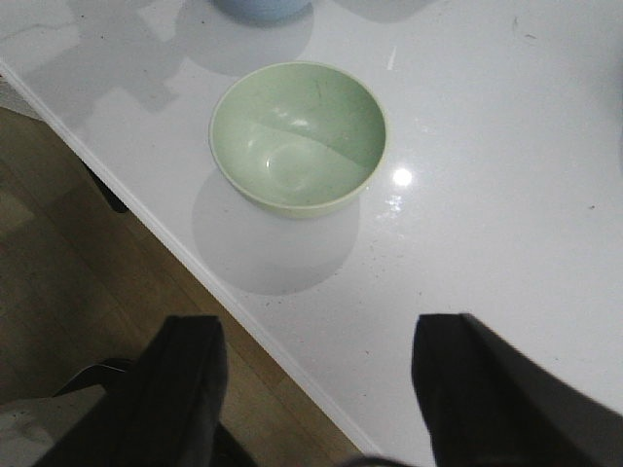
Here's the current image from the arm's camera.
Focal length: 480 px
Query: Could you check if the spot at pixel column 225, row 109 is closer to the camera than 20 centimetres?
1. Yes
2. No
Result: 2.
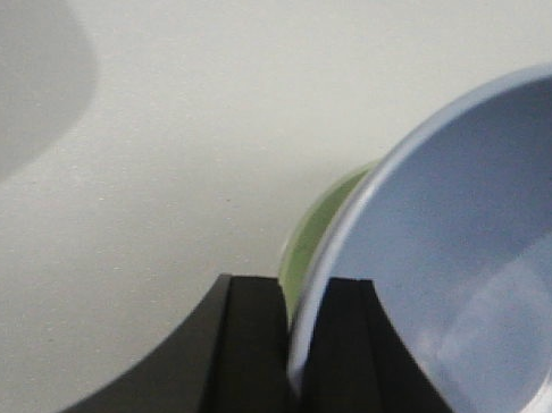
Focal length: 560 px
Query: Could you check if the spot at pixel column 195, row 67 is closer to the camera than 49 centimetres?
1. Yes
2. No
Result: 1.
